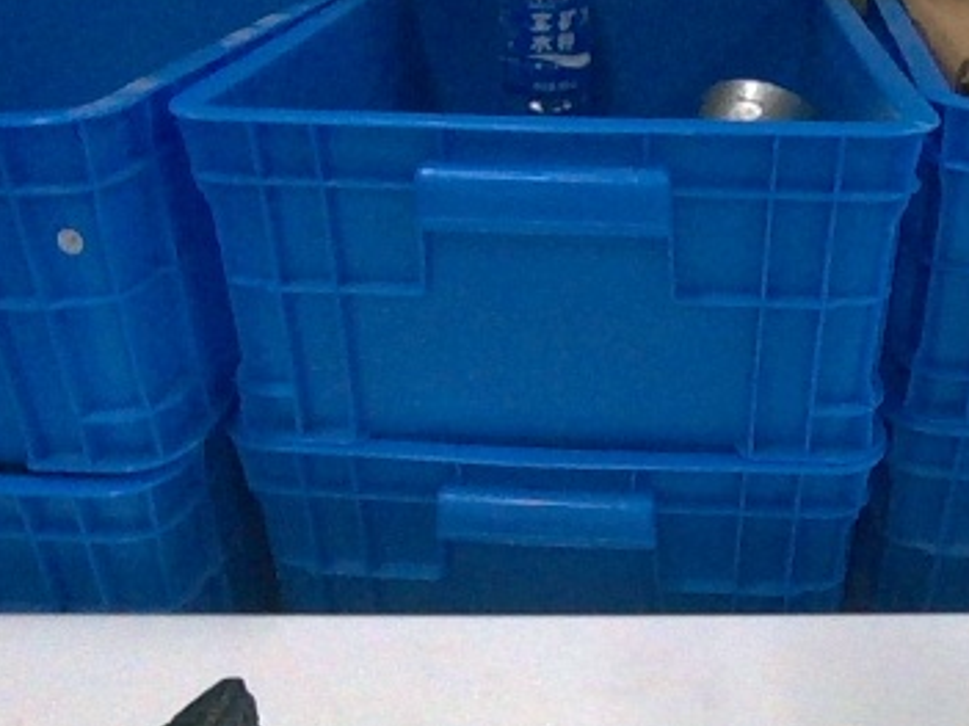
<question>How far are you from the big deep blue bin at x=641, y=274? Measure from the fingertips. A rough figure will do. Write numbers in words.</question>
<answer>Thirty-nine centimetres.</answer>
